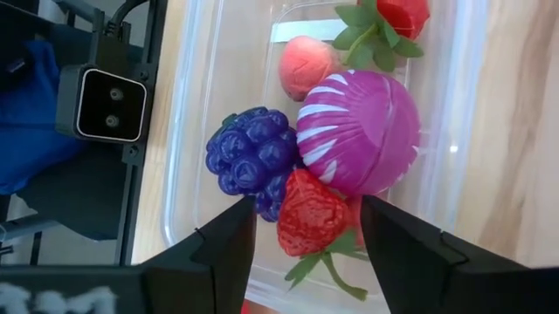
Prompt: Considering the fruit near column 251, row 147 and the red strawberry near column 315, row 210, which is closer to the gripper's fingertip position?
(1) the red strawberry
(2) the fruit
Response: (1) the red strawberry

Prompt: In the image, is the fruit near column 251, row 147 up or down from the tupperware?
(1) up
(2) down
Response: (2) down

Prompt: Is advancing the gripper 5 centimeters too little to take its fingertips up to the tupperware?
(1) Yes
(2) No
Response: (1) Yes

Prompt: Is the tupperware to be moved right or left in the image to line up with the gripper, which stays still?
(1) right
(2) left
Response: (1) right

